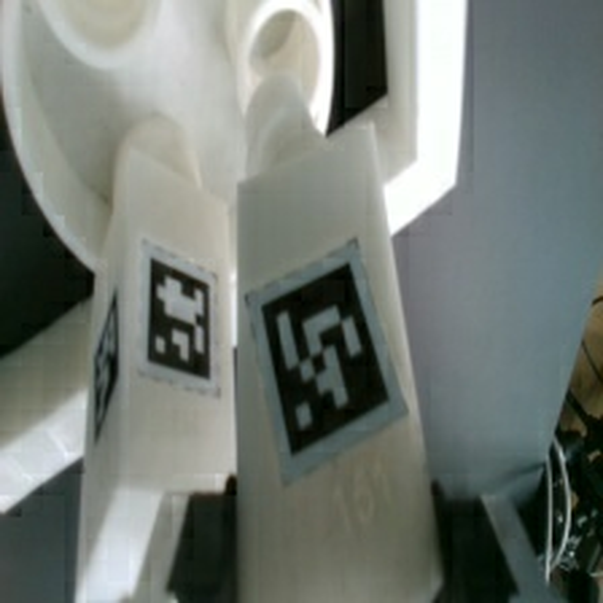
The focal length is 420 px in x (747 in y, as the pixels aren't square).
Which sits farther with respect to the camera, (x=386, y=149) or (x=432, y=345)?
(x=432, y=345)

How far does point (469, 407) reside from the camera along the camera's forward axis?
14.24 inches

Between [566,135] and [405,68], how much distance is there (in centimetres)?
14.6

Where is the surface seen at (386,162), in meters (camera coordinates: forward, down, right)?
(0.184, -0.033, 0.035)

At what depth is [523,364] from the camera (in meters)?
0.360

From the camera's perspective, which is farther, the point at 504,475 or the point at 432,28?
the point at 504,475

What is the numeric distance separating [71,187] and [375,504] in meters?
0.130

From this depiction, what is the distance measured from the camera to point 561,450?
517 millimetres

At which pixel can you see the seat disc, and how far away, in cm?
(162, 82), 15.3 cm

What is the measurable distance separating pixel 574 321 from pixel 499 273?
11.6 centimetres

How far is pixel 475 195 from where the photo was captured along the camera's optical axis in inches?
9.77

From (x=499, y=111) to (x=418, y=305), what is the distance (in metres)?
0.082

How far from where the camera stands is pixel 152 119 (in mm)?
155

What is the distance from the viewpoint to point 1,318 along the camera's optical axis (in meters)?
0.184

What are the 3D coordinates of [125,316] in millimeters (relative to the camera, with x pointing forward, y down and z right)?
(126, 3, -53)

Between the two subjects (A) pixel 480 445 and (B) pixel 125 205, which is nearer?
(B) pixel 125 205

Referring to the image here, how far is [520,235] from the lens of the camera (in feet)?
0.918

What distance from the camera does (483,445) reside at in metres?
0.403
